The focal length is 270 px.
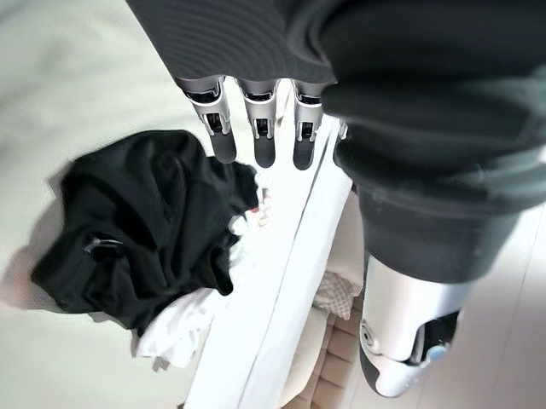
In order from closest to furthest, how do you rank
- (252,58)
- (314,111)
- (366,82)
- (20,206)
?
1. (366,82)
2. (252,58)
3. (314,111)
4. (20,206)

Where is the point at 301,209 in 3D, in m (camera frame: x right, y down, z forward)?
(0.073, -0.038, 0.969)

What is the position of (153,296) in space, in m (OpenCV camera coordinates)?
(-0.176, 0.107, 0.372)

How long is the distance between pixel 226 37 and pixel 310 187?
0.91 metres

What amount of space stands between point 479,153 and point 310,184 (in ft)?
3.06

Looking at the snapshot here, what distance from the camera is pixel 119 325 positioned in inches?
16.40

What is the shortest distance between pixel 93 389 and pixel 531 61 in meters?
0.57

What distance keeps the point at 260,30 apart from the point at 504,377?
1999mm

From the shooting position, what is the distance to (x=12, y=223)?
0.30m

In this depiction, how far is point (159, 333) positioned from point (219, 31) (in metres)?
0.53

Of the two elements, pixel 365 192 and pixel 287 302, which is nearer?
pixel 365 192

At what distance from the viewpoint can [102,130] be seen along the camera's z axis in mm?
340

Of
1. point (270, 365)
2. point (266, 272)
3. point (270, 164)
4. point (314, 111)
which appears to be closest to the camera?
point (314, 111)

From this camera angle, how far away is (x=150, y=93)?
0.37 m

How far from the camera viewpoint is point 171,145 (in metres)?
0.37

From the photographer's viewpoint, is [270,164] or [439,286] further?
[270,164]

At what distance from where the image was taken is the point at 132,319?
0.42m

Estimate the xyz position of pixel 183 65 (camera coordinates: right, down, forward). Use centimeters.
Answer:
(-3.2, -5.0, 8.8)

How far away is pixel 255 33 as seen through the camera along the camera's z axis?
0.221 ft

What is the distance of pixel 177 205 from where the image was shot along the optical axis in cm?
36.0

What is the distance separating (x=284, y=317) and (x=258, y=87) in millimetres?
1088

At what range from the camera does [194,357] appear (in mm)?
619
